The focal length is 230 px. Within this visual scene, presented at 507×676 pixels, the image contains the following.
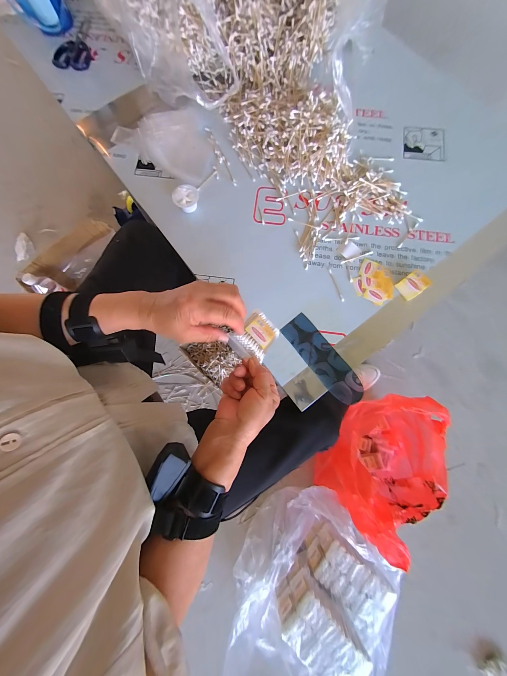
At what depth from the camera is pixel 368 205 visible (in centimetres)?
50.7

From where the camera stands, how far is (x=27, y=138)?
110.3 cm

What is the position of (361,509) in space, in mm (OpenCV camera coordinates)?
(260, 413, 562)

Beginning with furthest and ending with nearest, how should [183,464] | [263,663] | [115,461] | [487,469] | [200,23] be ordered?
[487,469] > [263,663] > [200,23] > [183,464] > [115,461]

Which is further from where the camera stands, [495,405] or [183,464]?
[495,405]

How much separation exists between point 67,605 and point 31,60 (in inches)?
48.09

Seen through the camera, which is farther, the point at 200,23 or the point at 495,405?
the point at 495,405

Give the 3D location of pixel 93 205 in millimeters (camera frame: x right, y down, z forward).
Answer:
(-733, -608, 1071)

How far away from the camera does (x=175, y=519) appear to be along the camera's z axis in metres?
0.24

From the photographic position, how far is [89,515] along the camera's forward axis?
0.17 meters

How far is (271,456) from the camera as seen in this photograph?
0.40 metres

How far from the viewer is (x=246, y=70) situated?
1.740ft

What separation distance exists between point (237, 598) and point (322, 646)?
0.25 m

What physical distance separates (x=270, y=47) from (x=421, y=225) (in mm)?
512

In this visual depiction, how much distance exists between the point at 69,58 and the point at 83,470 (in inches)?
37.86

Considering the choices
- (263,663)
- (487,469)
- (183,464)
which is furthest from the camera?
(487,469)

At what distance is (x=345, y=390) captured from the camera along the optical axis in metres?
0.44

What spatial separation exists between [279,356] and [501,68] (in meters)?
1.52

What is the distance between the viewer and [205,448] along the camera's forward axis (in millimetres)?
280

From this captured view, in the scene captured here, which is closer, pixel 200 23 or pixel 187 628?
pixel 200 23

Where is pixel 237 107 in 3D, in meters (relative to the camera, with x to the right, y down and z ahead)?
(-0.038, -0.536, 0.545)

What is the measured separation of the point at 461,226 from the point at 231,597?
1.15 metres

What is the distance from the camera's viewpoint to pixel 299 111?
0.47 m
